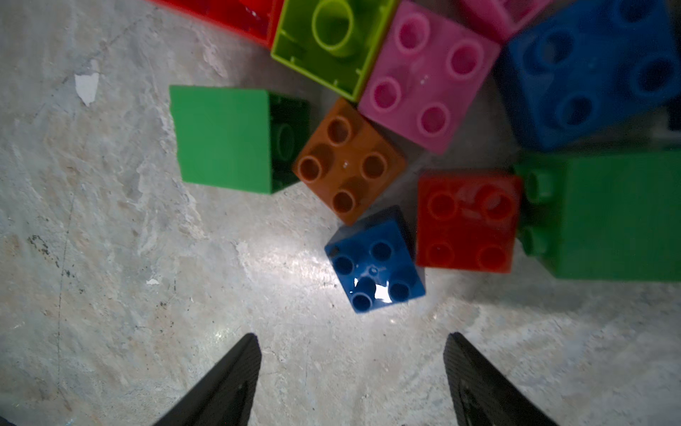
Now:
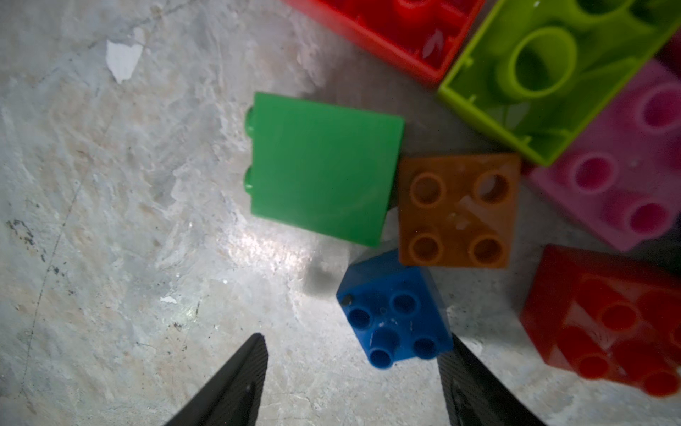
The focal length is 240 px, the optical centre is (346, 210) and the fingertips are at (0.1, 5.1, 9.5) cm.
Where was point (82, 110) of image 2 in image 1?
[66, 133]
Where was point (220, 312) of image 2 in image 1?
[192, 285]
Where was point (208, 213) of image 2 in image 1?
[167, 199]
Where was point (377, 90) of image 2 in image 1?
[263, 70]
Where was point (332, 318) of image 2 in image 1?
[275, 272]
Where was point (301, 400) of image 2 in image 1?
[269, 355]
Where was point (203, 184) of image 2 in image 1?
[159, 175]
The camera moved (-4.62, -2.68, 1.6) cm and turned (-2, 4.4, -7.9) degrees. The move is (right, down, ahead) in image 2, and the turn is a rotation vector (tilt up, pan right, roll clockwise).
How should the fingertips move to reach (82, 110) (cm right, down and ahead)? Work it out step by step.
Same point in image 1: (66, 133)
Lens distortion: small
Corrected for the turn = (66, 133) rotated by (2, -4.4, 7.9) degrees = (29, 72)
Disparity in x = 29 - 82 = -53 px
Pixels from centre = 29 - 346 = -317 px
Depth = (focal length · move right - pixels from centre · move ahead) / disparity = (240 · (-4.62) - (-317) · 1.6) / (-53) = (-1108.8 - (-507.2)) / (-53) = -601.6 / (-53) = 11.4 cm
Right of the camera ≈ -12.6 cm
Down from the camera ≈ -4.5 cm
From the fingertips = (right, down, depth) - fingertips = (-12.6, -4.5, 11.4) - (0.1, 5.1, 9.5) = (-12.7, -9.6, 1.9) cm
Is that point where the fingertips would close? no
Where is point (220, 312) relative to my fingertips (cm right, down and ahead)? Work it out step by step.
Same point in image 1: (192, 285)
Lens distortion: small
Corrected for the turn = (192, 285) rotated by (2, -4.4, 7.9) degrees = (157, 256)
Disparity in x = 157 - 220 = -63 px
Pixels from centre = 157 - 346 = -189 px
Depth = (focal length · move right - pixels from centre · move ahead) / disparity = (240 · (-4.62) - (-189) · 1.6) / (-63) = (-1108.8 - (-302.4)) / (-63) = -806.4 / (-63) = 12.8 cm
Right of the camera ≈ -6.8 cm
Down from the camera ≈ 5.1 cm
From the fingertips = (right, down, depth) - fingertips = (-6.8, 5.1, 12.8) - (0.1, 5.1, 9.5) = (-6.9, 0.0, 3.3) cm
Is that point where the fingertips would close? no
